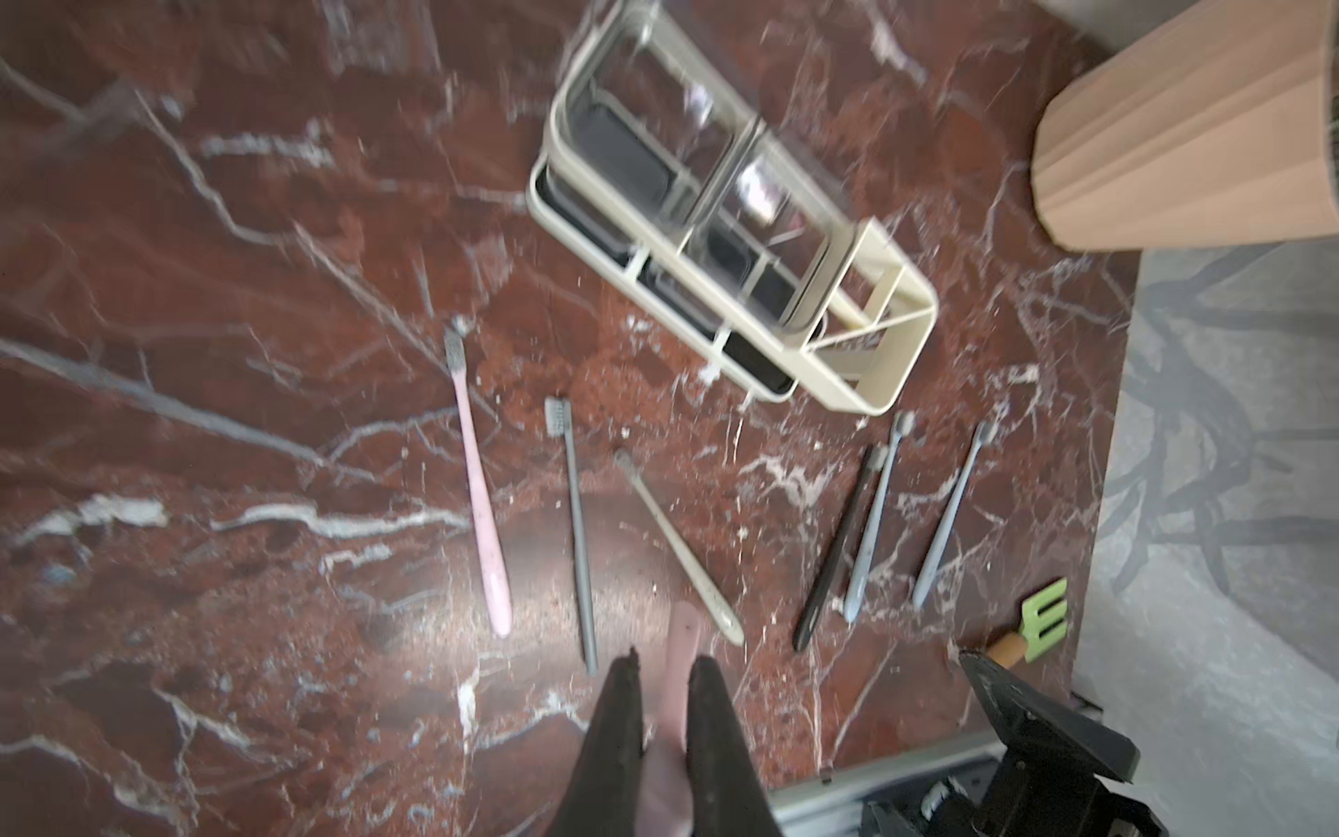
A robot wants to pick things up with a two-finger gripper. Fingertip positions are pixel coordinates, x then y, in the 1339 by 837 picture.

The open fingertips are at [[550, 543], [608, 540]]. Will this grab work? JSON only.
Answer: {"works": true}

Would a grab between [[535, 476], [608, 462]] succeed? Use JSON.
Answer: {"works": false, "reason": "slips"}

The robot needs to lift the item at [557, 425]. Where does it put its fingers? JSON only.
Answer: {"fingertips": [[556, 547], [601, 536]]}

